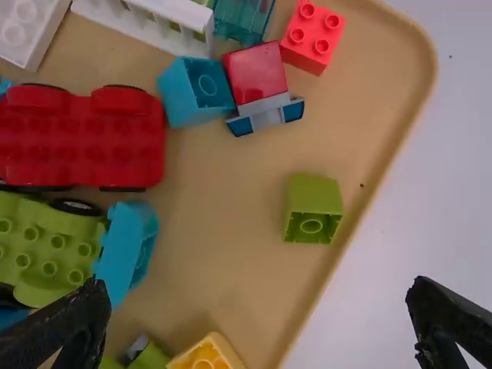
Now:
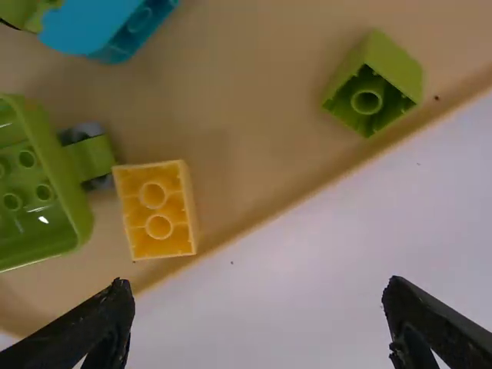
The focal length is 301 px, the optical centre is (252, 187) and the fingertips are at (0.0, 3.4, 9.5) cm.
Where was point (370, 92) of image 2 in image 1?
[311, 220]
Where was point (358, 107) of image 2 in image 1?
[308, 229]
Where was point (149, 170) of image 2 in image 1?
[192, 353]
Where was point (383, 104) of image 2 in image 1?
[323, 223]
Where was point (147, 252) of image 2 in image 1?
out of view
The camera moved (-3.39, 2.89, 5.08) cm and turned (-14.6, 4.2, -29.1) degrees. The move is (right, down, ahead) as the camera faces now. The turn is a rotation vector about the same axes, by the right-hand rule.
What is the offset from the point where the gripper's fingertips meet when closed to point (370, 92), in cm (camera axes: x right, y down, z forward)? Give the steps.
Same point in image 1: (311, 220)
Lens distortion: small
With the camera's turn undone = (311, 220) rotated by (14.6, -4.2, 29.1) degrees = (285, 165)
Disparity in x = 285 − 370 = -85 px
Pixels from centre = 285 − 252 = 33 px
Depth = (focal length × move right − pixels from centre × move ahead) ÷ disparity = (301 × (-3.39) − 33 × 5.08) ÷ (-85) = (-1020.39 − 167.64) ÷ (-85) = -1188.03 ÷ (-85) = 14.0 cm
Right of the camera = (x − centre x) × depth ÷ focal length = (370 − 252) × 14.0 ÷ 301 = 5.5 cm
Down from the camera = (y − centre y) × depth ÷ focal length = (92 − 187) × 14.0 ÷ 301 = -4.4 cm
From the fingertips = (right, down, depth) − fingertips = (5.5, -4.4, 14.0) − (0.0, 3.4, 9.5) = (5.5, -7.8, 4.5) cm
Would the fingertips close on that exact spot? no
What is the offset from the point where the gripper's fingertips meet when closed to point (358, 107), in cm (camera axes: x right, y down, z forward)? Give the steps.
Same point in image 1: (308, 229)
Lens distortion: small
With the camera's turn undone = (308, 229) rotated by (14.6, -4.2, 29.1) degrees = (278, 171)
Disparity in x = 278 − 358 = -80 px
Pixels from centre = 278 − 252 = 26 px
Depth = (focal length × move right − pixels from centre × move ahead) ÷ disparity = (301 × (-3.39) − 26 × 5.08) ÷ (-80) = (-1020.39 − 132.08) ÷ (-80) = -1152.47 ÷ (-80) = 14.4 cm
Right of the camera = (x − centre x) × depth ÷ focal length = (358 − 252) × 14.4 ÷ 301 = 5.1 cm
Down from the camera = (y − centre y) × depth ÷ focal length = (107 − 187) × 14.4 ÷ 301 = -3.8 cm
From the fingertips = (right, down, depth) − fingertips = (5.1, -3.8, 14.4) − (0.0, 3.4, 9.5) = (5.1, -7.2, 4.9) cm
Would the fingertips close on that exact spot? no
